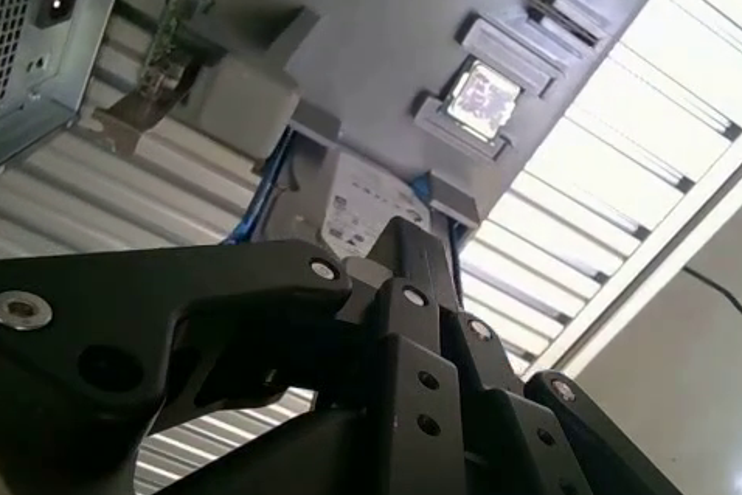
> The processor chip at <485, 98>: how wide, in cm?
3.5
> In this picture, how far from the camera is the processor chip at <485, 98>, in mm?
335
